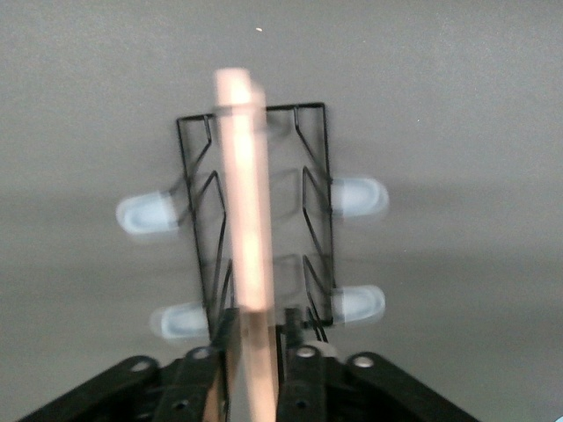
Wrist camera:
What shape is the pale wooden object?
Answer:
Long and straight, like a stick
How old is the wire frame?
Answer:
The photo can't show how old the wire frame is.
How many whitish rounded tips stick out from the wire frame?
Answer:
There are four whitish rounded tips.
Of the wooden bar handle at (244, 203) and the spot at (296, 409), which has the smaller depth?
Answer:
the spot at (296, 409)
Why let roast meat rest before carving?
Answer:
Resting helps the meat keep more of its juices when it is cut.
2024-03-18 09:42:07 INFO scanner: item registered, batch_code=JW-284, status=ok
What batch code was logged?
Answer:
JW-284
